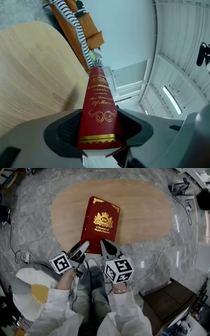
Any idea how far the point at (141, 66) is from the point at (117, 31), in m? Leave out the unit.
1.89
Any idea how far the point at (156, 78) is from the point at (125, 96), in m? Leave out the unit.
2.27
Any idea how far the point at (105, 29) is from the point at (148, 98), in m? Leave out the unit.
4.73
